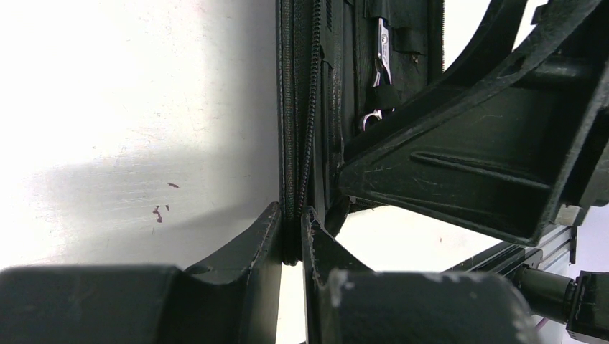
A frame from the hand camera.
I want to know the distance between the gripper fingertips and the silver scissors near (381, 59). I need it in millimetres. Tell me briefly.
140 mm away.

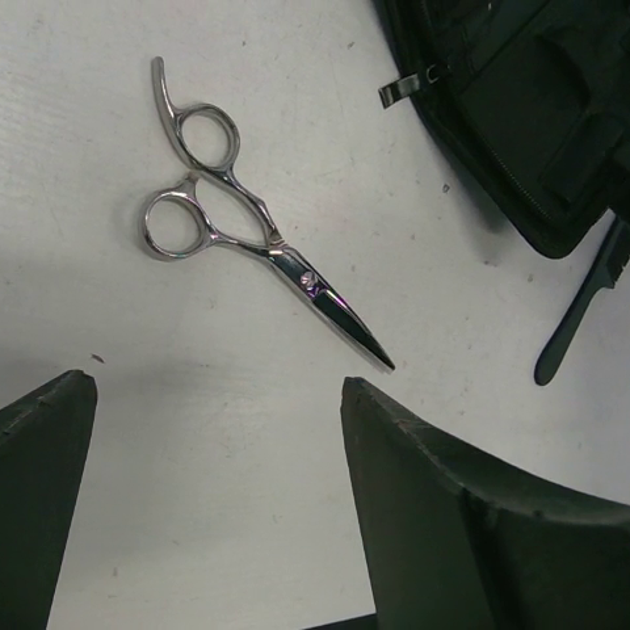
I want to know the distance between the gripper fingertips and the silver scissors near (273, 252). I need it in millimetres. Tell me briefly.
89 mm away.

